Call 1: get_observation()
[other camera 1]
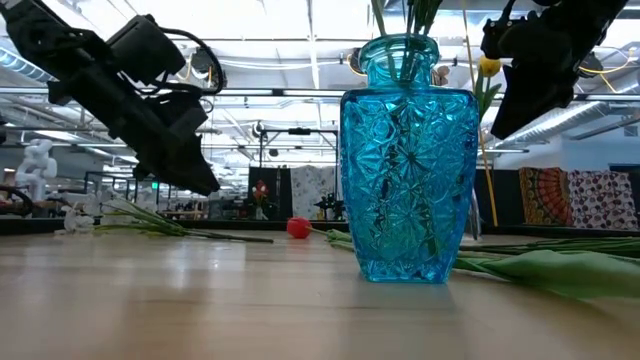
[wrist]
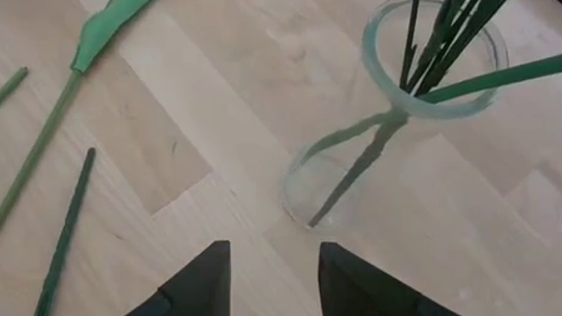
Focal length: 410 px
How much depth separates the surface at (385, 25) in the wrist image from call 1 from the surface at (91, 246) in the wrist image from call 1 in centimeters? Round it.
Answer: 9 centimetres
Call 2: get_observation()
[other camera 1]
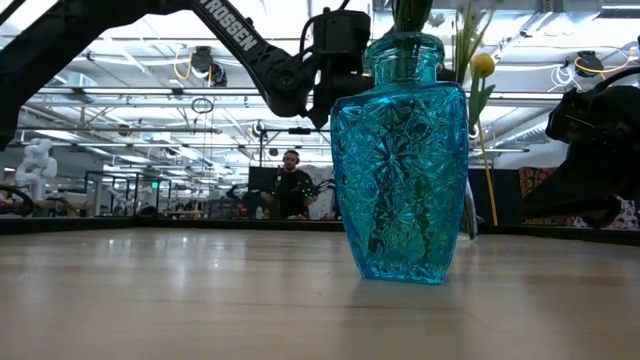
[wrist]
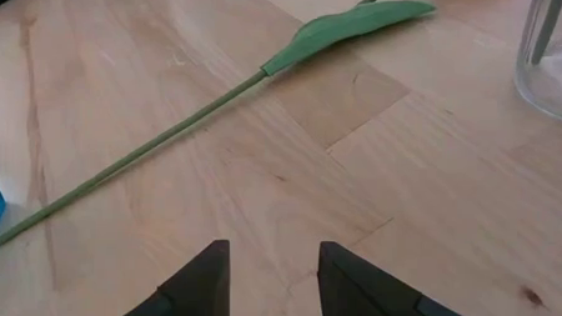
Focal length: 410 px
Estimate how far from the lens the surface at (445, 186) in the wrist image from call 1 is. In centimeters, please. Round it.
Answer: 28 centimetres
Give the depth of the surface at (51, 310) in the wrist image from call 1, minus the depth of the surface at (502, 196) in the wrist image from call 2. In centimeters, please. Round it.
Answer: 6 centimetres
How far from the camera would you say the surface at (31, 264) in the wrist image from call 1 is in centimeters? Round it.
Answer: 22 centimetres
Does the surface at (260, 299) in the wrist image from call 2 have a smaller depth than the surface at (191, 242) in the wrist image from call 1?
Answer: yes
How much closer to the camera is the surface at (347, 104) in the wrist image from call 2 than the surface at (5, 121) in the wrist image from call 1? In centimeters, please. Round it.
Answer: 5 centimetres
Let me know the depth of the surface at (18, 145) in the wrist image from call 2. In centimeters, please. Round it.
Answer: 27 centimetres
